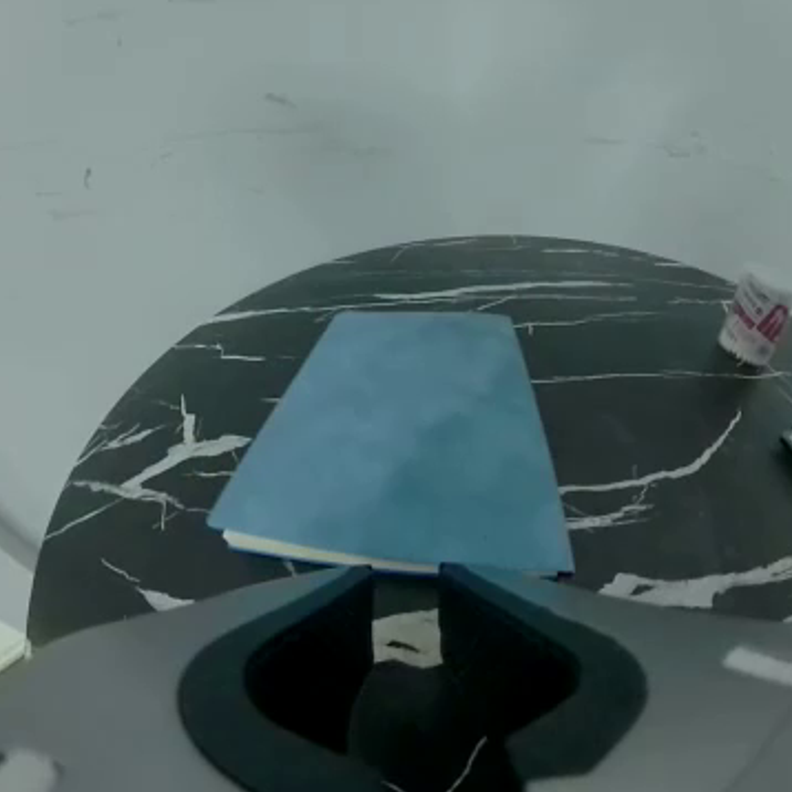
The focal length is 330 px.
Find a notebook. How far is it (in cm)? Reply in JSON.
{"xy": [403, 447], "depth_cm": 17.7}
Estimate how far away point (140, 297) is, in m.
0.318
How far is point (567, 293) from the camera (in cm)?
33.7
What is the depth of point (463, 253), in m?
0.467
